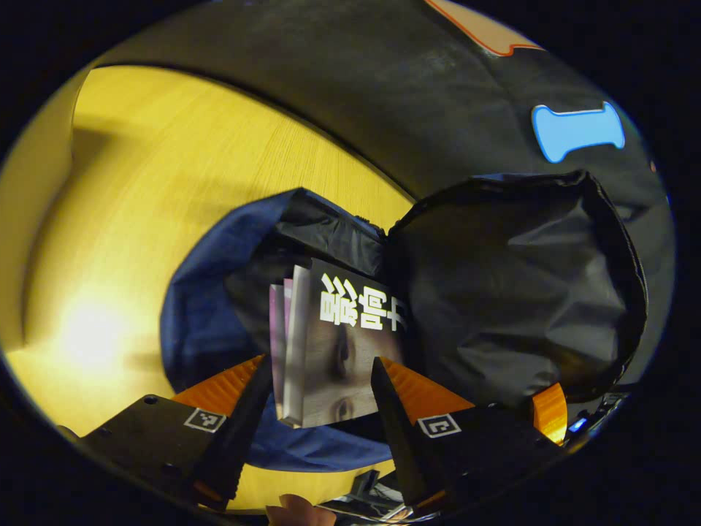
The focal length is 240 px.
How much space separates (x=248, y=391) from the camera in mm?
95

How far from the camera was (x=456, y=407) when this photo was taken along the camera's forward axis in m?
0.079

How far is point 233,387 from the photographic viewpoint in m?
0.092

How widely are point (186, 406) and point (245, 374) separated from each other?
0.053 m

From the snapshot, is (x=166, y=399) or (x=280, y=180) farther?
(x=280, y=180)

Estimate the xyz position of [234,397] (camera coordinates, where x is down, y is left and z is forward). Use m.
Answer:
(0.072, 0.053, 0.082)

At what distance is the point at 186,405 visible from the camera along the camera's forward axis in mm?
59

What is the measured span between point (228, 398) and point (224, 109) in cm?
39.9

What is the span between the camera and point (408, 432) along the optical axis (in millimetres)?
66

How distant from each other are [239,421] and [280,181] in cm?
32.2

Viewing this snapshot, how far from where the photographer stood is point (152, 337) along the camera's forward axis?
0.470ft

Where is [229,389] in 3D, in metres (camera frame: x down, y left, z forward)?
(0.072, 0.059, 0.090)

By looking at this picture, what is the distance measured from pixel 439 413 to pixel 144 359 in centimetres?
22.9

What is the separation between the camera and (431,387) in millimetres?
104

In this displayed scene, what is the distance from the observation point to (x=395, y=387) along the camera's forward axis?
0.352 ft

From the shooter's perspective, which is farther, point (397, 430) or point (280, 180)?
point (280, 180)

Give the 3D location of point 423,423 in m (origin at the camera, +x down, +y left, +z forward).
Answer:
(0.070, -0.031, 0.067)

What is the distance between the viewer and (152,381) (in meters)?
0.125

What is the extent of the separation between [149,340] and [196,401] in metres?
0.131
